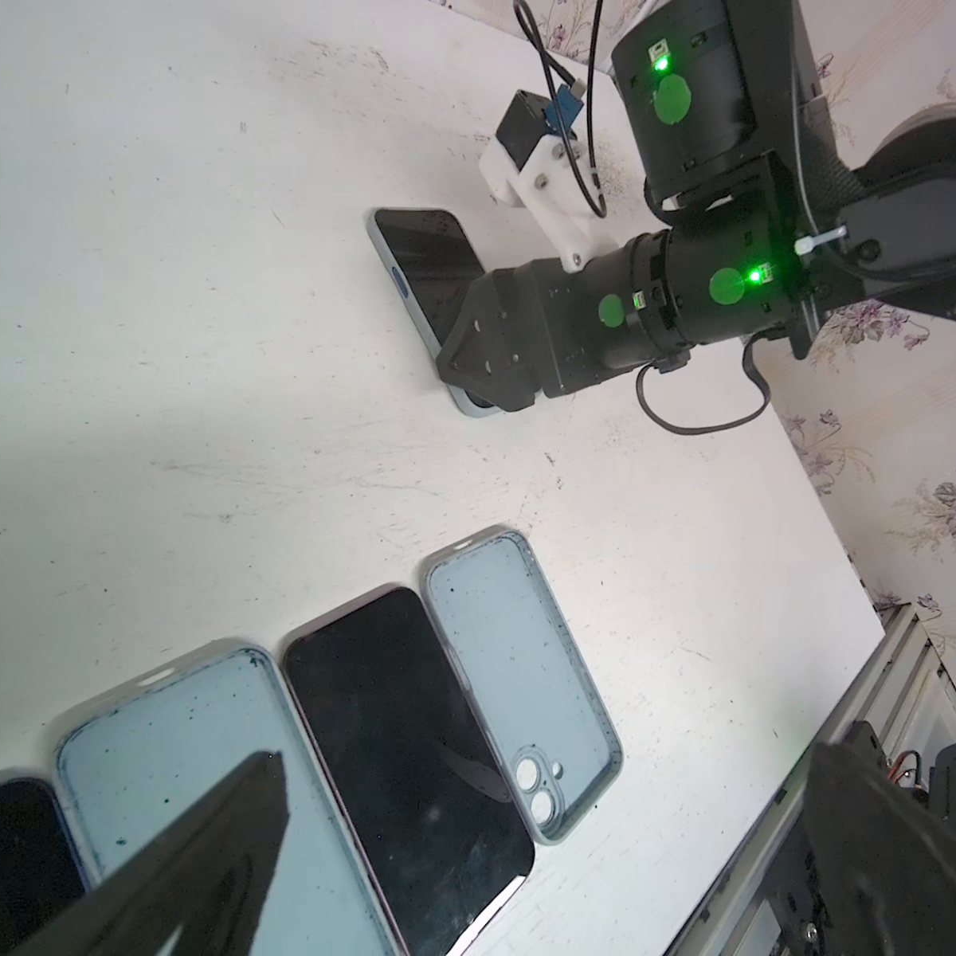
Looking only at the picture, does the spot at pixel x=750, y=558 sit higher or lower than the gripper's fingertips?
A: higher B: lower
A
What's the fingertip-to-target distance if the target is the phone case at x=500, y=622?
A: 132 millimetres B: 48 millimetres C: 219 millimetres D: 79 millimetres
C
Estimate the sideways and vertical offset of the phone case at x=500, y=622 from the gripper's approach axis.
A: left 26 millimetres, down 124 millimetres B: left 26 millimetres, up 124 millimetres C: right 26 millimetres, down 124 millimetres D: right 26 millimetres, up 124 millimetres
A
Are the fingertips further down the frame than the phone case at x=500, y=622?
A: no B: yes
B
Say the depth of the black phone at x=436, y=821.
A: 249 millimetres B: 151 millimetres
A
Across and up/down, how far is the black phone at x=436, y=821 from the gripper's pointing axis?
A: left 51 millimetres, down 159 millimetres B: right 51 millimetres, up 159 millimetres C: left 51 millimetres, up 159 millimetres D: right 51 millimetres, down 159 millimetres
A
